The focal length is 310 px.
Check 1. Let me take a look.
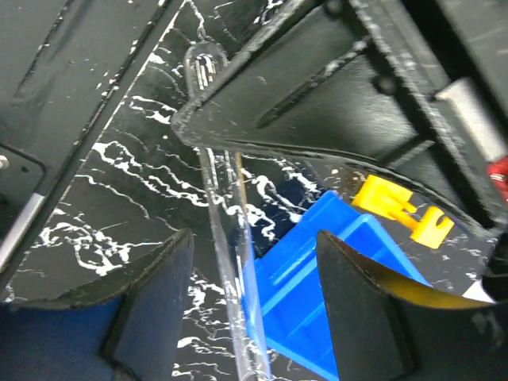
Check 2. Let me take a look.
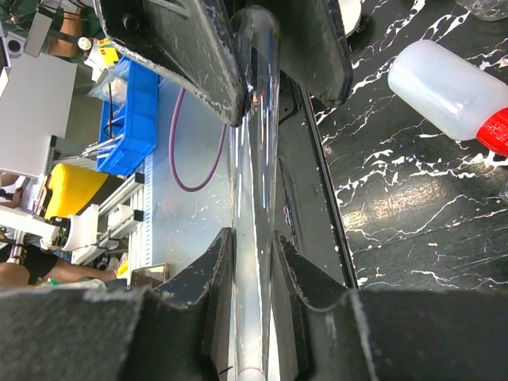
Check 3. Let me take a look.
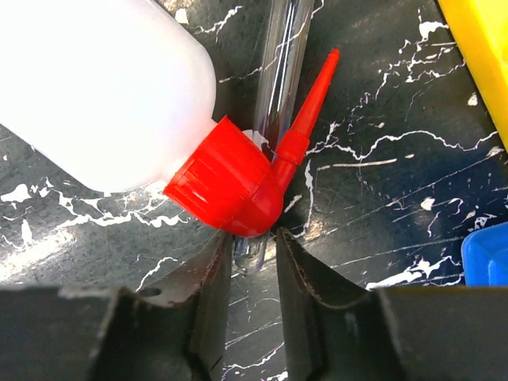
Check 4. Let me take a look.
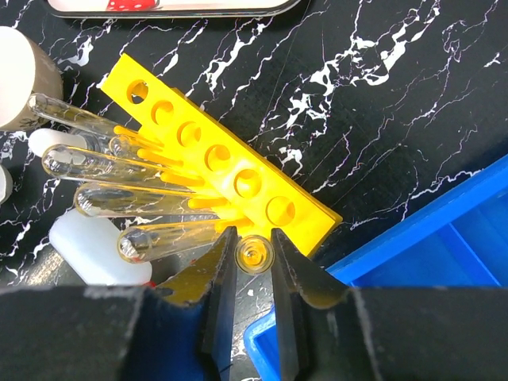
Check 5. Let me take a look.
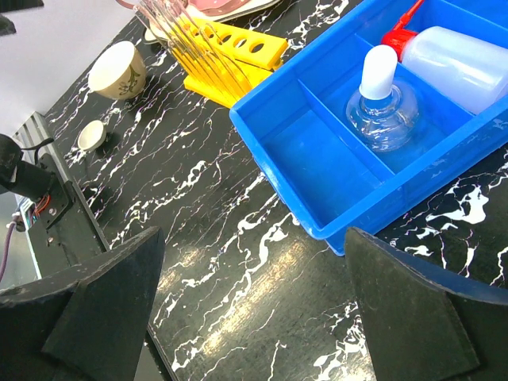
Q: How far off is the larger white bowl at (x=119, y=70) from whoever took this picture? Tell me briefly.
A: Roughly 56.6cm.
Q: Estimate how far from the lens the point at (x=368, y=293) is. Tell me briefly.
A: About 11.9cm.
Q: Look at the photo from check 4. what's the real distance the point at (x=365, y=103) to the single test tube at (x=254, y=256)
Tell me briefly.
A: Approximately 23.3cm.
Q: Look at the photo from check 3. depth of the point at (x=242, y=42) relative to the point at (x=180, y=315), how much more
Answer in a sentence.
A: The point at (x=242, y=42) sits 7.4cm further back.
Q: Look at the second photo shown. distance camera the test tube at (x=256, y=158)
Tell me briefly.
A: Estimated at 11.0cm.
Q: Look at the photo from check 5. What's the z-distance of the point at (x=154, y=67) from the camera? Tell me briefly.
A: Approximately 63.9cm.
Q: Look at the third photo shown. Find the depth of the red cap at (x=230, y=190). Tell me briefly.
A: Approximately 9.8cm.
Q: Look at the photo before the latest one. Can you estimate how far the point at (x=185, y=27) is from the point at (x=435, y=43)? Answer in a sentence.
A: I'd say 26.5cm.
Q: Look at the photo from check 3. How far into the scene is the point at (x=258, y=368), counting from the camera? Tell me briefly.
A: 18.2cm.
